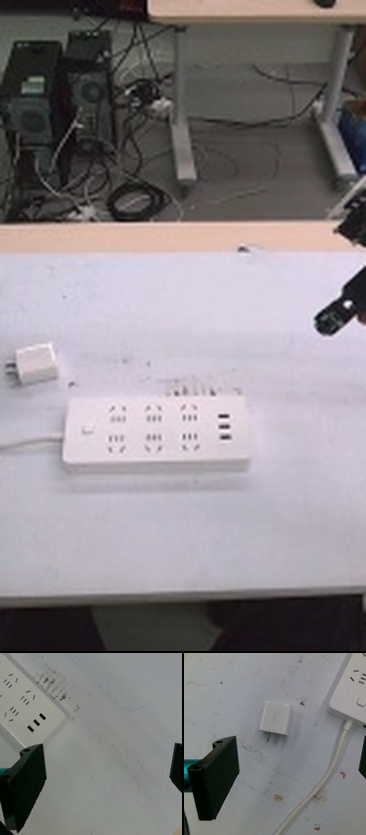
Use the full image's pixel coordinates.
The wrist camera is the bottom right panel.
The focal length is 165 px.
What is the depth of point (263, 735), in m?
0.284
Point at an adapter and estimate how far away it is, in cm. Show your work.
Position in the image: (276, 718)
Opposite edges: (260, 719), (288, 725)
Apparent size = √((288 − 260)² + (725 − 719)²) = 29 px
Physical size ≈ 4.7 cm
Depth = focal length × physical size / apparent size = 165 × 4.7 / 29 = 26.7 cm
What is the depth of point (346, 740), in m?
0.267
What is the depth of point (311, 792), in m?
0.266
